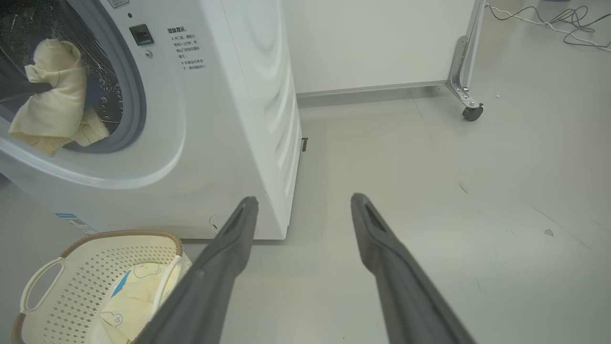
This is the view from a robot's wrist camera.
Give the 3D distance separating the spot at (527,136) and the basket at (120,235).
The direct distance between the spot at (527,136) and the basket at (120,235) works out to 1122 millimeters.
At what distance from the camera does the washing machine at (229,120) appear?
Relative to the camera, the washing machine at (229,120) sits at a depth of 320 millimeters.
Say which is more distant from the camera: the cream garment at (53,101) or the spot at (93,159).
For the cream garment at (53,101) versus the spot at (93,159), the deeper object is the spot at (93,159).
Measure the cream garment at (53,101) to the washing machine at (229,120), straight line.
Measured in 3D, the distance from the cream garment at (53,101) to the washing machine at (229,120) is 233 millimeters.
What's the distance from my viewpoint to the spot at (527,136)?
The z-distance from the camera to the spot at (527,136) is 711 millimeters.
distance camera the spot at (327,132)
The spot at (327,132) sits 871 millimeters from the camera.
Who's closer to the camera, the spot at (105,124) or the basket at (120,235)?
Between the basket at (120,235) and the spot at (105,124), the nearer to the camera turns out to be the spot at (105,124).
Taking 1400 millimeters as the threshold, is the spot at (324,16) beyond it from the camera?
No
